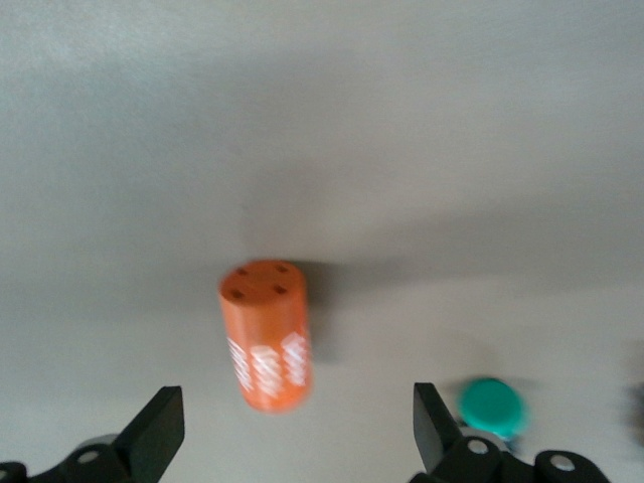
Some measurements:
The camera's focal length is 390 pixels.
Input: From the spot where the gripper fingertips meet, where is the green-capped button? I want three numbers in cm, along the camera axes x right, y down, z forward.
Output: (11.3, 3.7, 7.5)
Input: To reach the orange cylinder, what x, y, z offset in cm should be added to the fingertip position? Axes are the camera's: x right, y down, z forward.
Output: (-2.2, -3.7, 3.8)
